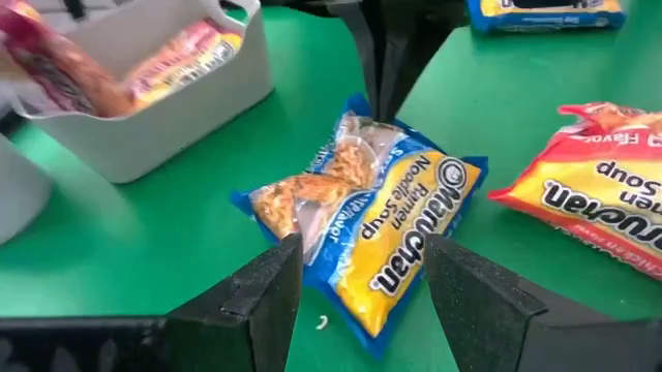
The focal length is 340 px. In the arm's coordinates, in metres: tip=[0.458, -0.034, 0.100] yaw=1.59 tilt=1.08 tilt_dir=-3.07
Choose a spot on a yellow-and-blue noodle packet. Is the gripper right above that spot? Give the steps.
Yellow-and-blue noodle packet: at (383, 191)
Going straight down, the gripper lands at: (370, 323)
Error right in the picture: about 0.013 m
Error up in the picture: about 0.067 m
Picture right, in the arm's axes = (cos(yaw), sin(yaw)) = (cos(1.59), sin(1.59)) = (-0.019, 1.000)
Picture up, in the arm's axes = (-sin(yaw), cos(yaw)) = (-1.000, -0.019)
Move = error right * picture right + error up * picture up = 0.013 * (-0.019, 1.000) + 0.067 * (-1.000, -0.019) = (-0.067, 0.012) m
Target = tip + move = (0.458, -0.034) + (-0.067, 0.012) = (0.391, -0.022) m
Length of the move = sqrt((-0.067)^2 + 0.012^2) = 0.068 m
Lined up (within 0.02 m)? 0.068 >= 0.02, so no
